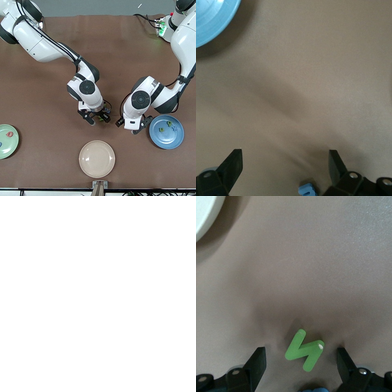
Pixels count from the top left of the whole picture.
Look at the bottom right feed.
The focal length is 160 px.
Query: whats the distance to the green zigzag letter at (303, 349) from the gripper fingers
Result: Around 1.9 centimeters to the green zigzag letter at (303, 349).
